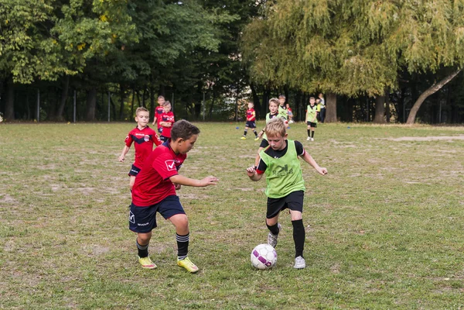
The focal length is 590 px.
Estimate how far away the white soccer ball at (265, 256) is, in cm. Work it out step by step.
Edges: (250, 256), (277, 256)
Physical size ≈ 26.8 cm
Apparent size = 277 − 250 = 27 px
Distance from the camera = focal length × physical size / apparent size = 590 × 26.8 / 27 = 585.6 cm
